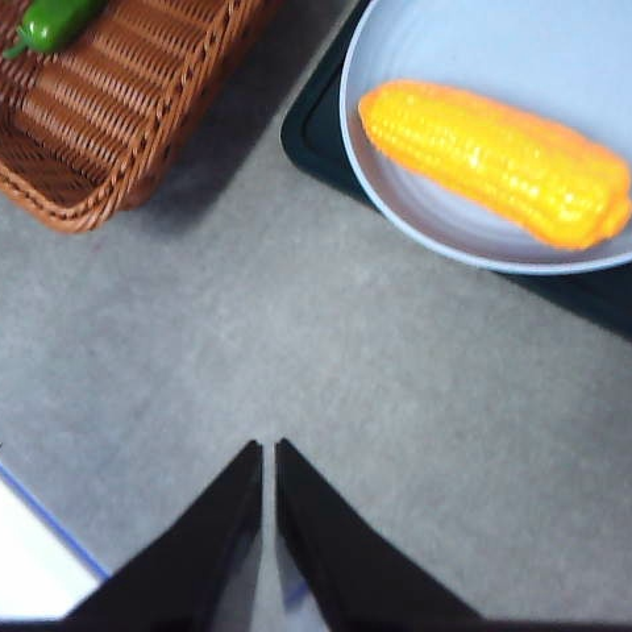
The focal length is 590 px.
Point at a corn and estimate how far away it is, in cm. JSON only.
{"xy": [499, 157], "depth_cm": 26.3}
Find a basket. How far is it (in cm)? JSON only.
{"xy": [96, 112], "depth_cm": 39.3}
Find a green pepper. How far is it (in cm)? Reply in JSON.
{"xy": [52, 20], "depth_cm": 38.1}
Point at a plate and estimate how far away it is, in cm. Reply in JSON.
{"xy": [427, 65], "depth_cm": 32.9}
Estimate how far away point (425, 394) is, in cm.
29.5
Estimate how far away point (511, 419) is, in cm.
28.0
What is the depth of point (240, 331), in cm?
33.5
